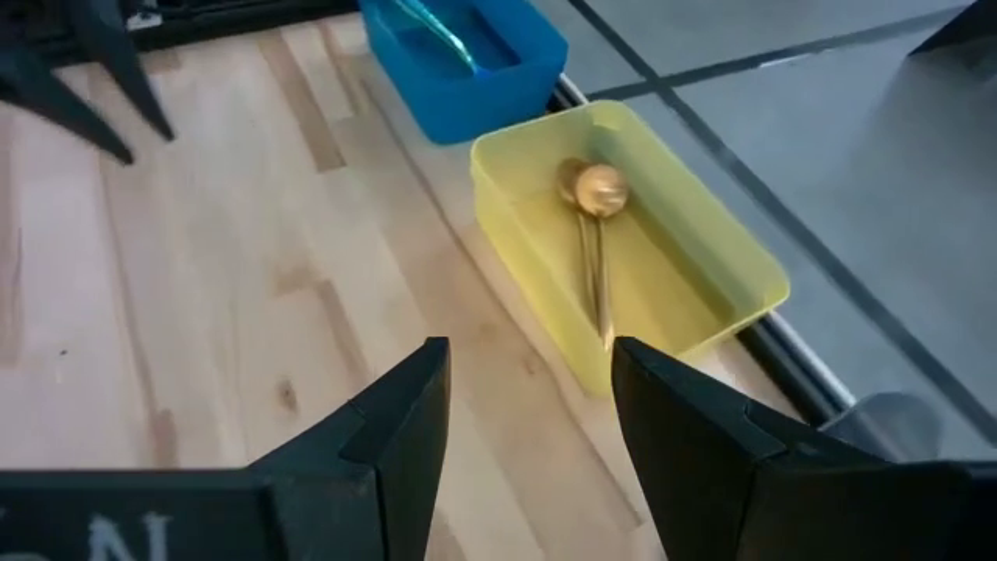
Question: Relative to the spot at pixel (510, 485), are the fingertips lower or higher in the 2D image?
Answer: The fingertips are higher in the 2D image.

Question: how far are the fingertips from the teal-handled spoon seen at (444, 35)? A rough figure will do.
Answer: The fingertips are 415 mm from the teal-handled spoon seen at (444, 35).

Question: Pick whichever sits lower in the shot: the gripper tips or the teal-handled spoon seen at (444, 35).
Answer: In the shot, the gripper tips appear lower than the teal-handled spoon seen at (444, 35).

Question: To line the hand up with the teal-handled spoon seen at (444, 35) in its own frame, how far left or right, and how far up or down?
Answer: To line the gripper up with the teal-handled spoon seen at (444, 35) in its own frame, it should move 56 mm to the left and 98 mm up.

